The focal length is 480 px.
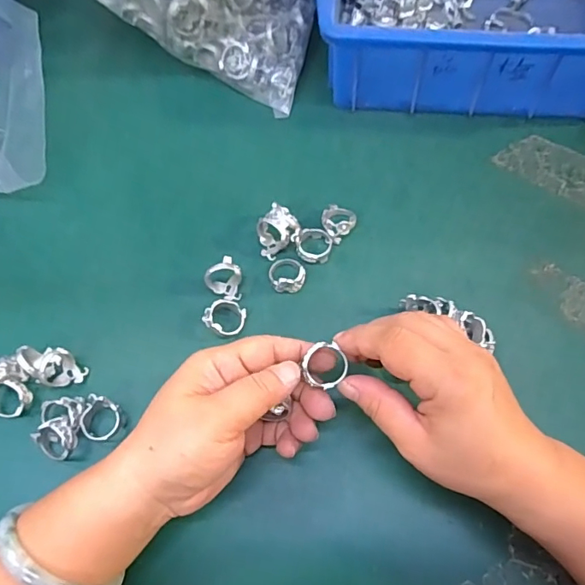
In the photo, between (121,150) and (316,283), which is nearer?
(316,283)

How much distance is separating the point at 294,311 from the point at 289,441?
102mm

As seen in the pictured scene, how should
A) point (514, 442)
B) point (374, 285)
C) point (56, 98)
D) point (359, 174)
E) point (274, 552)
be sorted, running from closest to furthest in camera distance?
1. point (514, 442)
2. point (274, 552)
3. point (374, 285)
4. point (359, 174)
5. point (56, 98)

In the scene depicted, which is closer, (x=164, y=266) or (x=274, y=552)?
(x=274, y=552)

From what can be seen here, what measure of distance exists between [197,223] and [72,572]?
243mm

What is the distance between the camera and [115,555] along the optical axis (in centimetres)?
23.4

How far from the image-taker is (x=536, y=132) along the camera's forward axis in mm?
391

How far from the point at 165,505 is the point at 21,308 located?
0.19 metres

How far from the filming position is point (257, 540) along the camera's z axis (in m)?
0.27

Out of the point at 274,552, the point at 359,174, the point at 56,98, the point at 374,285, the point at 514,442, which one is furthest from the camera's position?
the point at 56,98

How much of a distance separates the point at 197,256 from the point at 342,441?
0.556 ft

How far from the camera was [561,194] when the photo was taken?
1.196ft

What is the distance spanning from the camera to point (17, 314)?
13.70 inches

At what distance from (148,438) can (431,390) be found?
14.0cm

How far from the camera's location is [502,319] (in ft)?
1.06

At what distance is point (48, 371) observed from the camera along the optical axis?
321 millimetres

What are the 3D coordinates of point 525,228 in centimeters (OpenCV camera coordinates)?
(17.3, -4.5, 35.3)

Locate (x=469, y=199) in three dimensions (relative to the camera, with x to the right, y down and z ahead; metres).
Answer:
(0.136, -0.067, 0.368)

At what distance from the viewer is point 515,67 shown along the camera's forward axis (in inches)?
14.22

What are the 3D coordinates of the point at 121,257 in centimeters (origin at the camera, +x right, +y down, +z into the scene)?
(-12.1, -2.1, 36.2)

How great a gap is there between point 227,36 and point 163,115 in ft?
0.26

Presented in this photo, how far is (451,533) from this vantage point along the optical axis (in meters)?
0.27

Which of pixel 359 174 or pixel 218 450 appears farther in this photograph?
pixel 359 174
